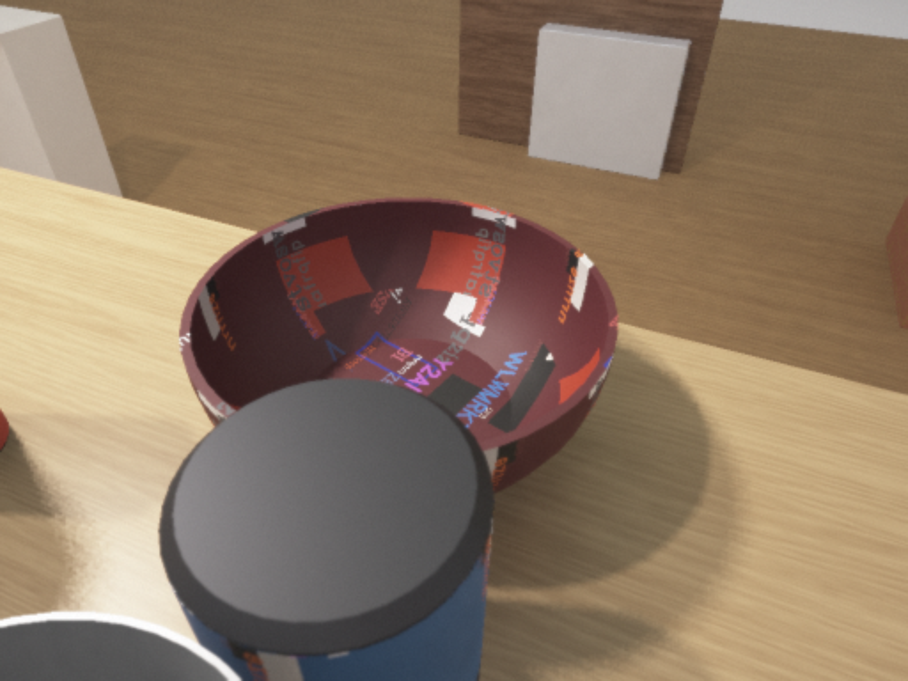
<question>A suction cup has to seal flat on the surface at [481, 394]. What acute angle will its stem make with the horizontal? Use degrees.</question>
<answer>90</answer>
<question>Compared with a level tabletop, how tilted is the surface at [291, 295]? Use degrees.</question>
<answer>62</answer>
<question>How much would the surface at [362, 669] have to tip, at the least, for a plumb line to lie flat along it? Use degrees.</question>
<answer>0</answer>
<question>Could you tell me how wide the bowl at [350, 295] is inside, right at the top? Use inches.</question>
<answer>6.7</answer>
